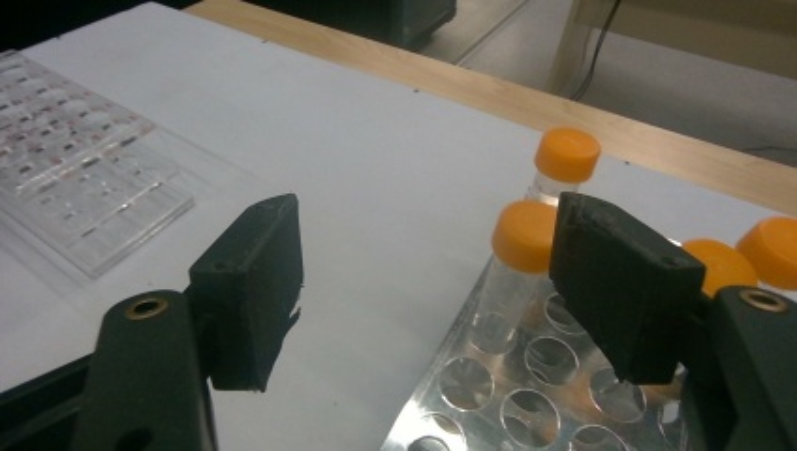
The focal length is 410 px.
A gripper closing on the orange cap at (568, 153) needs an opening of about 0.8 in.
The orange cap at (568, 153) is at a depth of 5.5 in.
